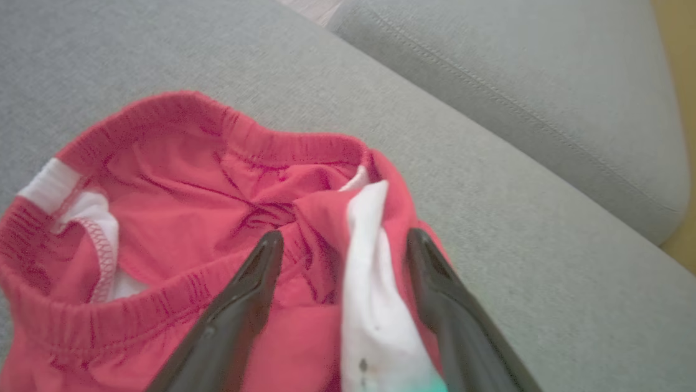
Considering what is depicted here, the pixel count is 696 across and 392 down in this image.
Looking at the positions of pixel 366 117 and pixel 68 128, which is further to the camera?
pixel 366 117

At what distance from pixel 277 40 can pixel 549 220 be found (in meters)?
0.242

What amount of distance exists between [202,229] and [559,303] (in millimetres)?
209

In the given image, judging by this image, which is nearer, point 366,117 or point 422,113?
point 366,117

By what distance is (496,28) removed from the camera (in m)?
0.395

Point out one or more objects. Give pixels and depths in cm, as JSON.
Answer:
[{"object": "crumpled red-and-white fabric shorts", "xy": [177, 208], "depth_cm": 13.5}]

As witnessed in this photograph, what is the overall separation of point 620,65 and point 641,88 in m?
0.043

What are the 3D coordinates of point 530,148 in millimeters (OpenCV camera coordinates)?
(228, -60, 390)

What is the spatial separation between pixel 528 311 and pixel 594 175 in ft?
0.993

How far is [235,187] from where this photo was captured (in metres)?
0.144

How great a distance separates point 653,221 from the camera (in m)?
0.396

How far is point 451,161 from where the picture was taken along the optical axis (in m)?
0.223

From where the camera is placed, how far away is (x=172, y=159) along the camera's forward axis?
5.57 inches

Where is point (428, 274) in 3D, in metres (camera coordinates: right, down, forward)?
(0.022, 0.022, 0.084)

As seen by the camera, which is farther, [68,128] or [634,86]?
[634,86]

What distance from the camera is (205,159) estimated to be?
147mm

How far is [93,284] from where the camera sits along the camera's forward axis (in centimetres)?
10.9

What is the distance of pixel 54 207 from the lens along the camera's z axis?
0.112m
